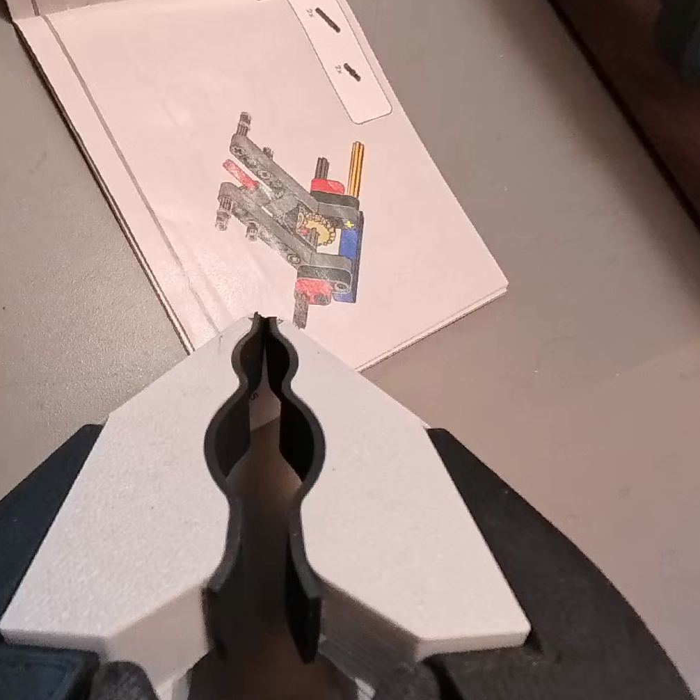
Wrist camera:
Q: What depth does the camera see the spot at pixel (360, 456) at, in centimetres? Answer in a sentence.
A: The distance from the camera to the spot at pixel (360, 456) is 8.9 centimetres.
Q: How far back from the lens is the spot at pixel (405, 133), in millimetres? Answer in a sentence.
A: Along the camera's viewing axis, the spot at pixel (405, 133) is 197 millimetres out.
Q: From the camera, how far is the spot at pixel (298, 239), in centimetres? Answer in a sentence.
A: The camera is separated from the spot at pixel (298, 239) by 16.8 centimetres.
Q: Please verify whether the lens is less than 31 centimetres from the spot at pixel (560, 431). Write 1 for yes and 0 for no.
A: 1
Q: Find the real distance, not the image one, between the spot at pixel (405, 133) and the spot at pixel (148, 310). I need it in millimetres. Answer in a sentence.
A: The 3D distance between the spot at pixel (405, 133) and the spot at pixel (148, 310) comes to 108 millimetres.
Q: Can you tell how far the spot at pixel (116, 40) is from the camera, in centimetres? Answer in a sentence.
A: The camera is separated from the spot at pixel (116, 40) by 16.2 centimetres.
